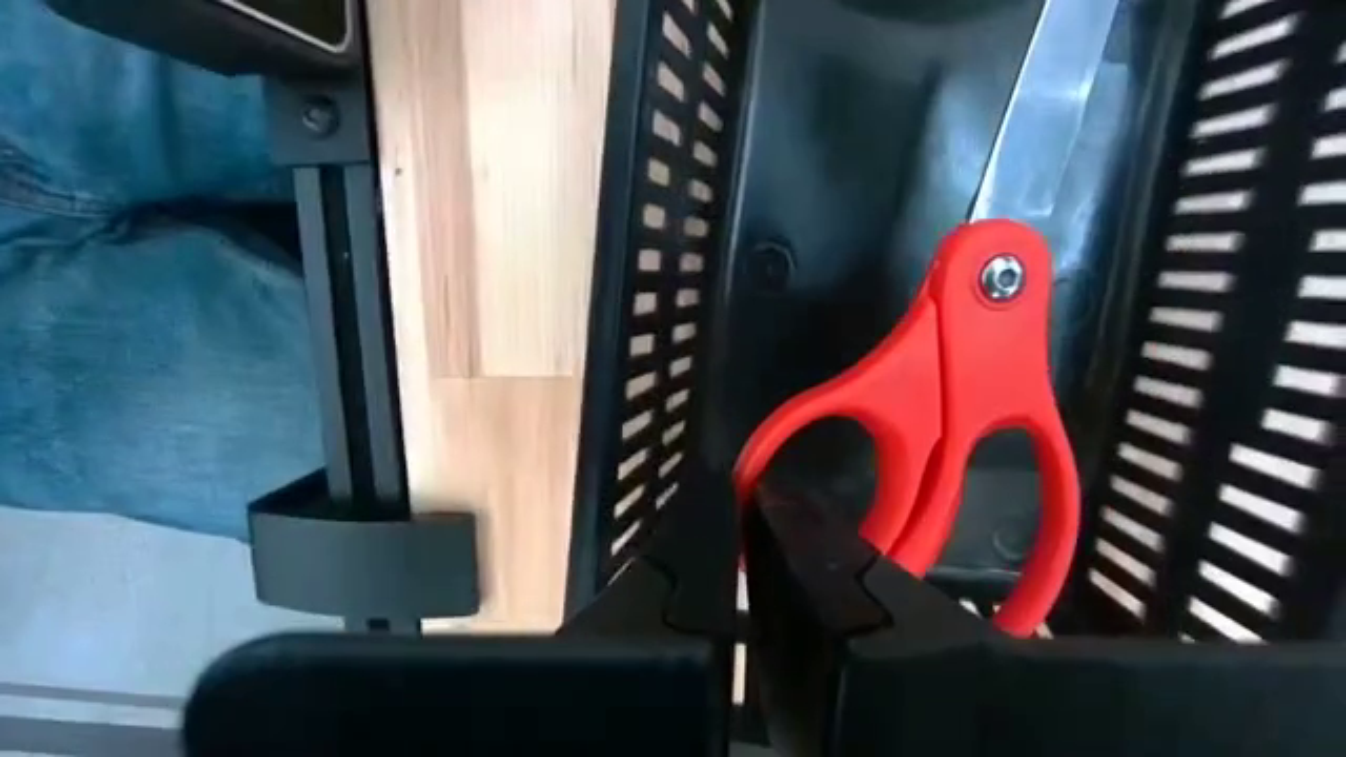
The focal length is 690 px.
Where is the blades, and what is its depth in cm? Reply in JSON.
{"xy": [1042, 127], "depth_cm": 13.3}
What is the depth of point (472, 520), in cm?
16.5
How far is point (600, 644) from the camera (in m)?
0.037
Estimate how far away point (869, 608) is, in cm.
6.3
